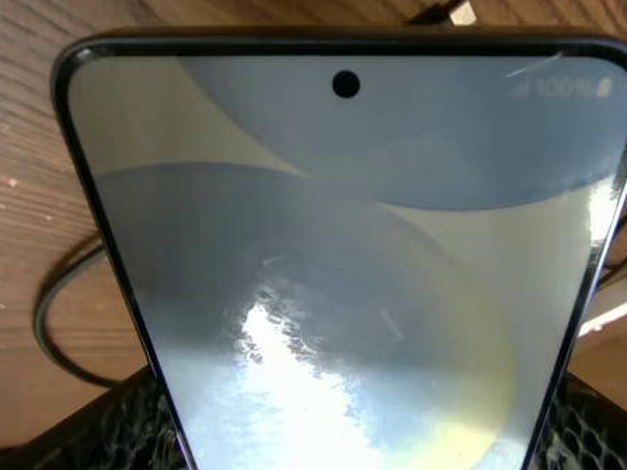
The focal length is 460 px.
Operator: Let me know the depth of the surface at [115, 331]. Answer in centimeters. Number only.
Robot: 24.8
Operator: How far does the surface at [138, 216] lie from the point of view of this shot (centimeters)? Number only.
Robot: 7.2
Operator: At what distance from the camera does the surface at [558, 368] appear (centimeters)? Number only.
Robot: 7.7
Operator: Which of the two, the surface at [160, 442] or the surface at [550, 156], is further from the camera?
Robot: surface at [160, 442]
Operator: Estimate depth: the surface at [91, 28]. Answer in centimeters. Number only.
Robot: 11.5
